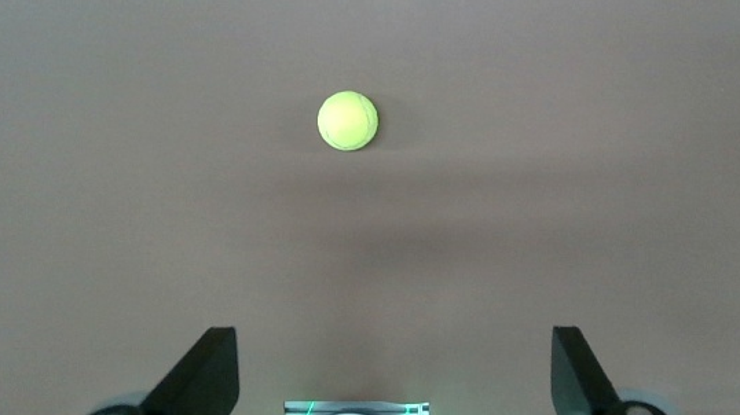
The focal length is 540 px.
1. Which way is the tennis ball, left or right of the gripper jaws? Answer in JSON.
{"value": "left"}
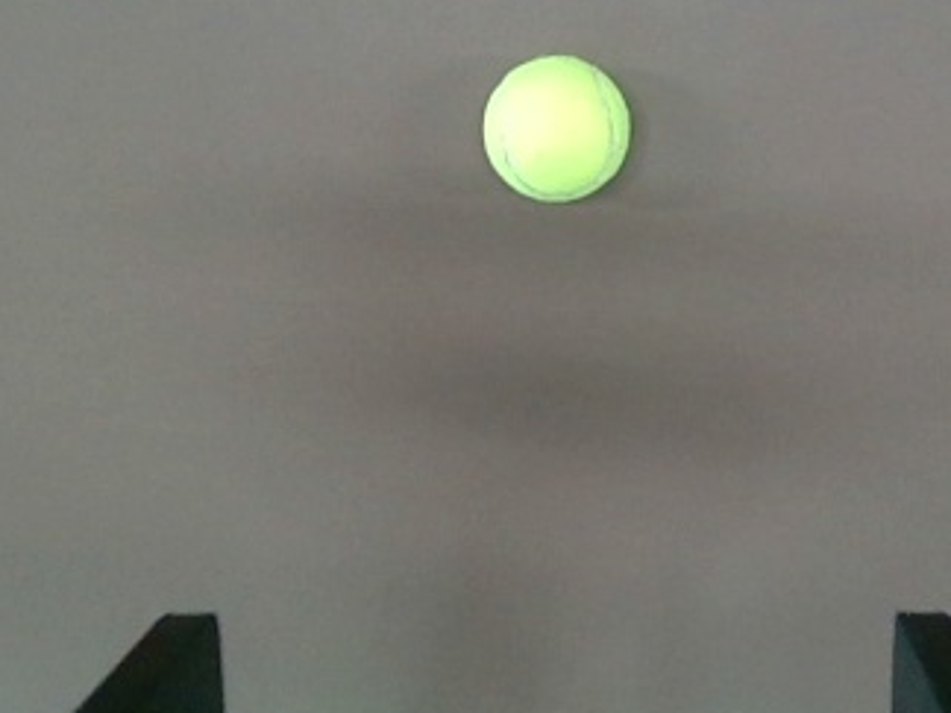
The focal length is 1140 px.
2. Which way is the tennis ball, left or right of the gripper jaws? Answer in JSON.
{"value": "left"}
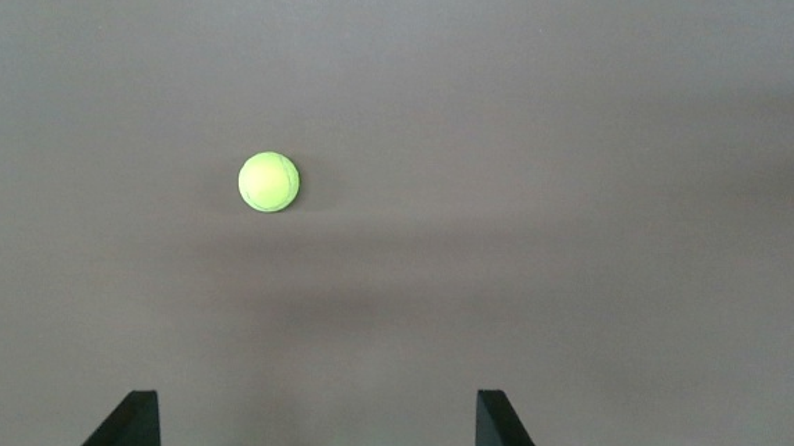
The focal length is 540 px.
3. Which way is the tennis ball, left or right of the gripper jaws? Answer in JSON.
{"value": "left"}
